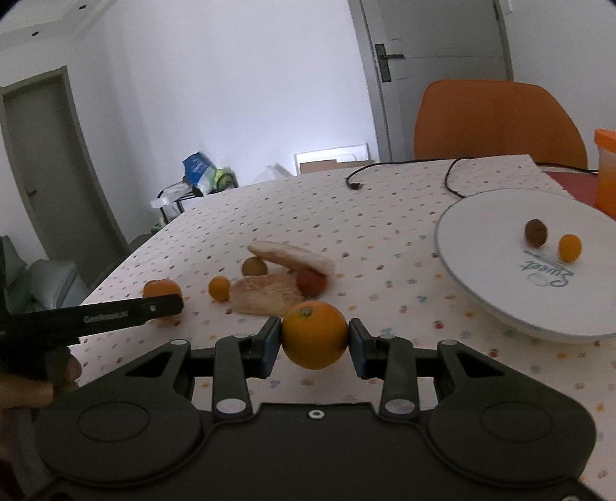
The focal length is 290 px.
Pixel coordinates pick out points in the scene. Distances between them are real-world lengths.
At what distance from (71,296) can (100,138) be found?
1.660 metres

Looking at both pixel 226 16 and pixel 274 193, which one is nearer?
pixel 274 193

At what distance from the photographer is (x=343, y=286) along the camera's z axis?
0.248 m

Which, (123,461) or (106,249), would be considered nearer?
(123,461)

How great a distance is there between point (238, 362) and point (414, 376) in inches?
1.97

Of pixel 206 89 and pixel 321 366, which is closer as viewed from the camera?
pixel 321 366

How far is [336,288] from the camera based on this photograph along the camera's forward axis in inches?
9.78

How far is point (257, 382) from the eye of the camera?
0.179 m

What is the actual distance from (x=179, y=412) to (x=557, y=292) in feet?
0.822

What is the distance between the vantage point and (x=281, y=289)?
23.8 centimetres

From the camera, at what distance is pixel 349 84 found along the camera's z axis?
4.732 ft

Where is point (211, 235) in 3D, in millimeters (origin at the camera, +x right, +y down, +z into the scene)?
(-158, -30, 410)

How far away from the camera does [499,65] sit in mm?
1120

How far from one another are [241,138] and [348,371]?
1884mm

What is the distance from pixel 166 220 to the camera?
2.032 m

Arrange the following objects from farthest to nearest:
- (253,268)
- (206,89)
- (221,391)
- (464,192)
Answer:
(206,89) > (464,192) > (253,268) > (221,391)

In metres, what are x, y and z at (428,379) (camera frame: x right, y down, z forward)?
(0.063, 0.071, 0.144)

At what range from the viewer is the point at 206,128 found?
176.7cm

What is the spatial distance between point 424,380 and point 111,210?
3.015 m

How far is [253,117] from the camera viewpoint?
167.0cm

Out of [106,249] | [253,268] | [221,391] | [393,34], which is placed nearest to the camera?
[221,391]

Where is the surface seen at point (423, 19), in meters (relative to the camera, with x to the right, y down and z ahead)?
(0.585, -1.294, 1.103)

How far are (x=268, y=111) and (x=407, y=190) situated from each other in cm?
154.4
